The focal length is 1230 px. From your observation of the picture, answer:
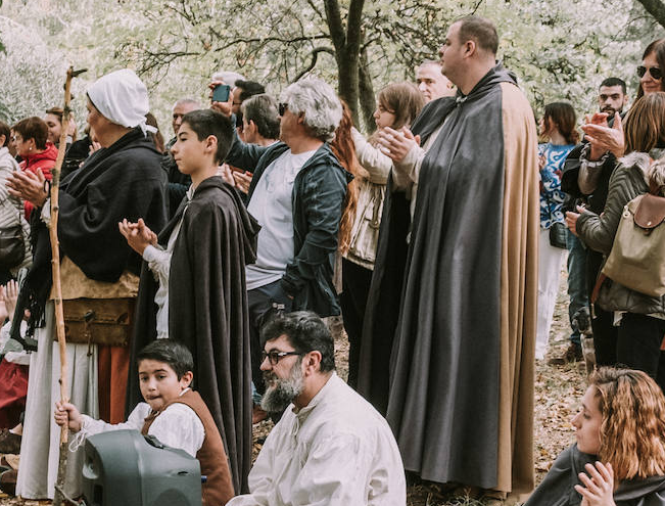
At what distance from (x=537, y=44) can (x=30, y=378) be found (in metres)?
12.6

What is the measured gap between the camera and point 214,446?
502 centimetres

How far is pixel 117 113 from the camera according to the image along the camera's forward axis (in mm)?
5409

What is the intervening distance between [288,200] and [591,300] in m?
1.65

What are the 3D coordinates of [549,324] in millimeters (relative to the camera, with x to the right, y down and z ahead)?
(1602, 541, 9401)

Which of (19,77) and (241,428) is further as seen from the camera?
(19,77)

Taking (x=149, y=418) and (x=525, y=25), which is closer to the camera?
(x=149, y=418)

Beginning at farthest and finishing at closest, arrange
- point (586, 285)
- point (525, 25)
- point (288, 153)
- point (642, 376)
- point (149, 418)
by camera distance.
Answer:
1. point (525, 25)
2. point (586, 285)
3. point (288, 153)
4. point (149, 418)
5. point (642, 376)

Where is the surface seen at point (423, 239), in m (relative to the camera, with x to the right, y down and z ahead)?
(0.42, -0.06, 5.82)

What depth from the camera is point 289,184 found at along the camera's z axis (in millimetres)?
6476

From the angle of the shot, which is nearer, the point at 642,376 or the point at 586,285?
the point at 642,376

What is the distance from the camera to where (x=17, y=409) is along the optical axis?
7132mm

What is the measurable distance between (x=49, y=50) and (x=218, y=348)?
1676 cm

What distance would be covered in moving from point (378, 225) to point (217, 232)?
1827 mm

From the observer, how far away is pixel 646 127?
222 inches

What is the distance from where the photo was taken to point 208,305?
207 inches

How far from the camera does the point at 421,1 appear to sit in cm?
1278

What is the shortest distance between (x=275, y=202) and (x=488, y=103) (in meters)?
1.29

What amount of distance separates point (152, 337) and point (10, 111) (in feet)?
45.2

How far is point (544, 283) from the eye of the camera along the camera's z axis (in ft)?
30.2

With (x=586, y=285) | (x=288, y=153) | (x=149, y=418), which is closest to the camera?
(x=149, y=418)

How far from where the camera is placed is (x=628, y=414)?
3.97 m

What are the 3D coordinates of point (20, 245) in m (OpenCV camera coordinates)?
(-2.12, -0.06, 8.27)
